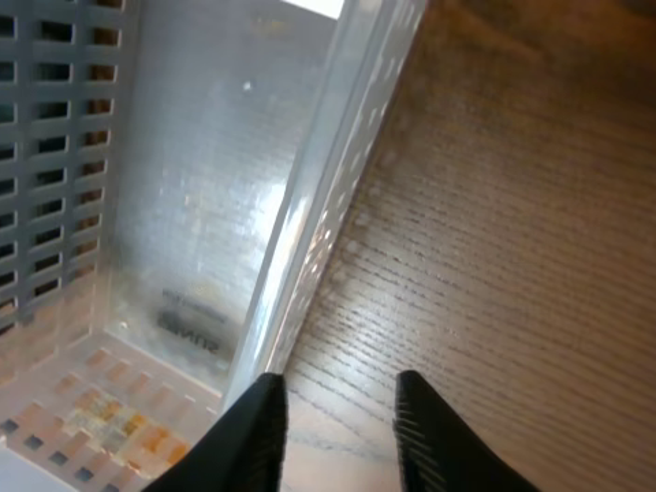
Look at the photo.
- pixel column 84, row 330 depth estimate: 0.227 meters
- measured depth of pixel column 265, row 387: 0.083 meters
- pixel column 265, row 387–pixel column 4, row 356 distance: 0.164 meters
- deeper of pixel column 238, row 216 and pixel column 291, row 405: pixel column 291, row 405
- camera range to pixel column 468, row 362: 0.182 meters
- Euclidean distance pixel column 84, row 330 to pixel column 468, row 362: 0.188 meters
